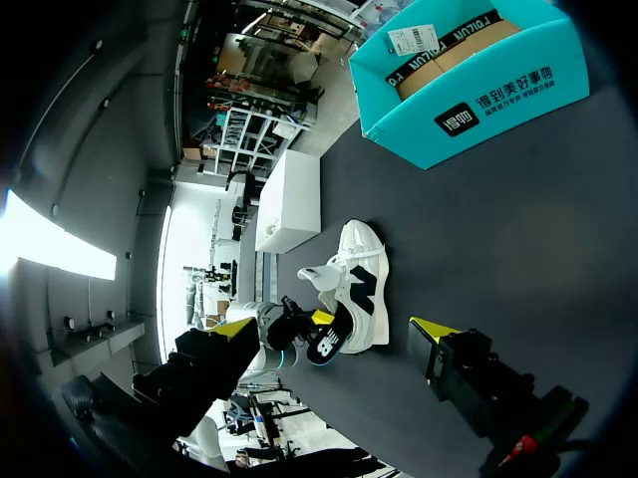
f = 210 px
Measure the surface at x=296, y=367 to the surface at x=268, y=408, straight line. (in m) Roughly 3.44 m
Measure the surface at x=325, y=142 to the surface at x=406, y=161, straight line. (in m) Roughly 2.51 m
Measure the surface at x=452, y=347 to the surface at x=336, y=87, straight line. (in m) Roughly 3.52 m
